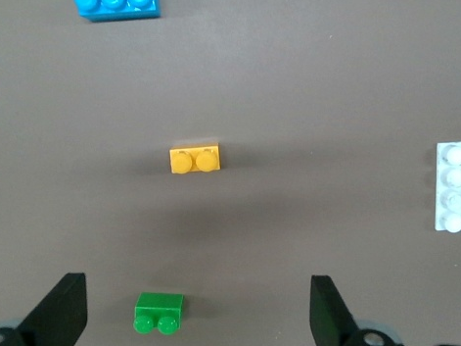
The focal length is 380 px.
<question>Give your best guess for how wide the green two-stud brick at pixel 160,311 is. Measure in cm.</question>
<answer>6.5 centimeters</answer>
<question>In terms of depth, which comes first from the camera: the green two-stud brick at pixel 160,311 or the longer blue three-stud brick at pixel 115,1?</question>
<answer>the longer blue three-stud brick</answer>
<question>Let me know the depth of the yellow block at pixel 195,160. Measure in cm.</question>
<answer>48.6 centimeters</answer>
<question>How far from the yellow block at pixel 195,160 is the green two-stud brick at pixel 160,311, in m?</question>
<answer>0.215 meters</answer>
